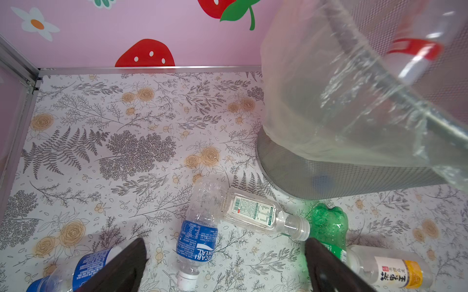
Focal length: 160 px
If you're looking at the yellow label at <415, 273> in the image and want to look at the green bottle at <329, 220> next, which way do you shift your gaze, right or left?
left
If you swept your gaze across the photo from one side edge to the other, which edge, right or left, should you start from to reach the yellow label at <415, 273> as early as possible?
right
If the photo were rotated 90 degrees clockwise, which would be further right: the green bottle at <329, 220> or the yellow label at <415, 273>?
the green bottle
